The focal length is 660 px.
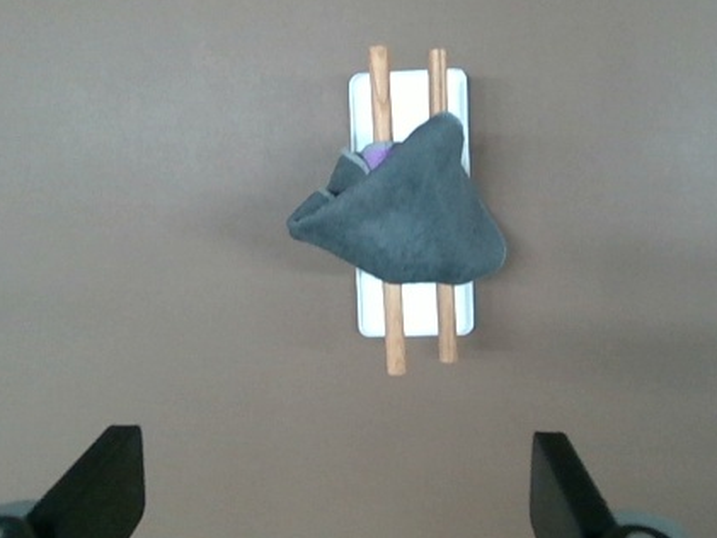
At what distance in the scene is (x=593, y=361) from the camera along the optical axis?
60.6cm

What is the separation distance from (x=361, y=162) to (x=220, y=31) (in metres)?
0.22

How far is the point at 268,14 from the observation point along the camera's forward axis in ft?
1.94

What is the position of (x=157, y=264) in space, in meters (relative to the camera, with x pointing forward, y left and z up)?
(0.634, 0.191, 0.005)

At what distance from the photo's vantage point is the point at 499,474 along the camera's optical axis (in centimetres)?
62.9

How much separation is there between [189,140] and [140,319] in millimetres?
178

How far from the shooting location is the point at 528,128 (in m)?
0.58

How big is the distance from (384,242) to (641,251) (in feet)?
0.87

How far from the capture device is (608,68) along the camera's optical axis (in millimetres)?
570

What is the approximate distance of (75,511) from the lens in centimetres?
12.4

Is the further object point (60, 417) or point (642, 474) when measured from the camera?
point (60, 417)

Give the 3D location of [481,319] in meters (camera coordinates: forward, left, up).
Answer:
(0.612, -0.113, -0.046)

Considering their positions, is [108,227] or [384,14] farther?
[108,227]

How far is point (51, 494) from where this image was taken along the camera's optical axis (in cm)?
12.6

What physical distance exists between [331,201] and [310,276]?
16.5 centimetres

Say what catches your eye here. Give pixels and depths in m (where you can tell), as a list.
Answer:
- rack (412, 309)
- towel (409, 222): 0.472 m

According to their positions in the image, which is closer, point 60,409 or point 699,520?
point 699,520

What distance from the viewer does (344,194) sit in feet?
1.52
